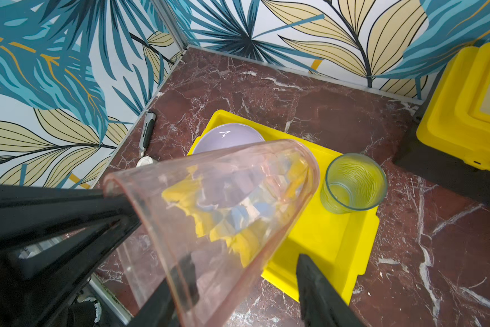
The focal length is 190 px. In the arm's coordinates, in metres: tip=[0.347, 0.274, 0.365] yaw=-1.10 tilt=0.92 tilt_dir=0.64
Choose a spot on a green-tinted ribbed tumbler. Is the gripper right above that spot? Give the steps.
Green-tinted ribbed tumbler: at (354, 184)
Where the gripper would land: (276, 251)
Gap right in the image ≈ 0.165 m
Gap up in the image ≈ 0.115 m
Image right, in the arm's axes = (cos(yaw), sin(yaw)) = (cos(-1.10), sin(-1.10)) = (0.454, -0.891)
Image up, in the arm's axes = (-sin(yaw), cos(yaw)) = (0.891, 0.454)
Move = gap right * image right + gap up * image up = 0.165 * (0.454, -0.891) + 0.115 * (0.891, 0.454) = (0.177, -0.095) m
Target = tip + move = (0.347, 0.274) + (0.177, -0.095) = (0.524, 0.179) m
Length of the move = sqrt(0.177^2 + (-0.095)^2) = 0.201 m
Lined up (within 0.02 m)? 0.201 >= 0.02, so no
